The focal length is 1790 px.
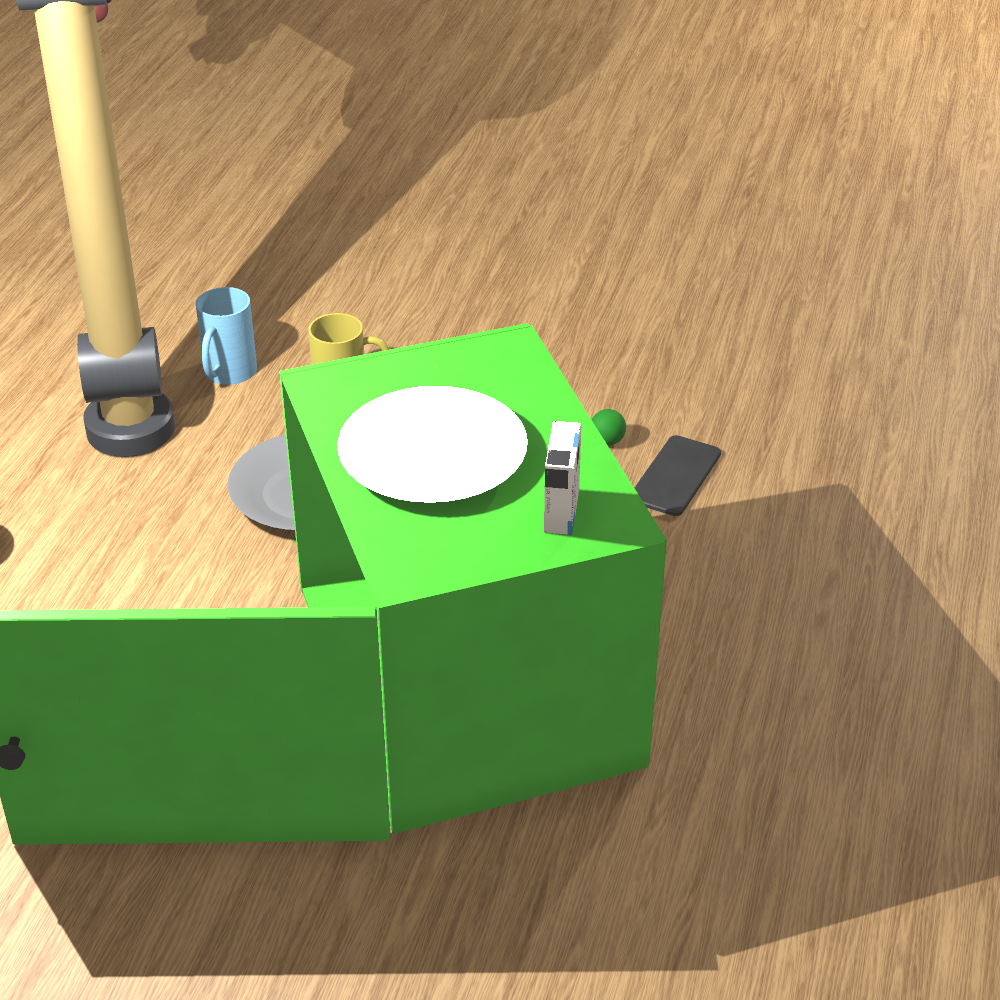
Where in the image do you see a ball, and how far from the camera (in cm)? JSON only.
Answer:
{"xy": [610, 425], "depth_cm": 231.2}

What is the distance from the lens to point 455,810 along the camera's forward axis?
185.3 cm

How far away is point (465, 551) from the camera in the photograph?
66.99 inches

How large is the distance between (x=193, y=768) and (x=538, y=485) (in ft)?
1.441

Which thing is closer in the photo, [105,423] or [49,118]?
[105,423]

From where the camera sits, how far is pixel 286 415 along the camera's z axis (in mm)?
1959

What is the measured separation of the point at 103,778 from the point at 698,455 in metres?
0.911

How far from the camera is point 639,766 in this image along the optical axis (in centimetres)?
190.8

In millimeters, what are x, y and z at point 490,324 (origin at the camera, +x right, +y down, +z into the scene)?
(-14, -251, 2562)

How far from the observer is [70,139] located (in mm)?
2093

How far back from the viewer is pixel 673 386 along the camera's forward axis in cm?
244.6

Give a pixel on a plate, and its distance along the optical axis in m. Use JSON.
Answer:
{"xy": [432, 444], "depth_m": 1.823}

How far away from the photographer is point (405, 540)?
1.714 meters

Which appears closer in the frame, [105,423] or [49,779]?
[49,779]

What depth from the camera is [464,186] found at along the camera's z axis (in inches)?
112.76

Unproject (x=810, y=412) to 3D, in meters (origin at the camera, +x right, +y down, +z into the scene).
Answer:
(0.416, -0.117, 2.400)

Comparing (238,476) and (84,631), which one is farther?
(238,476)

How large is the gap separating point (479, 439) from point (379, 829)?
0.410 metres

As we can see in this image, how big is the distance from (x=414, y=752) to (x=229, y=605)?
0.425m
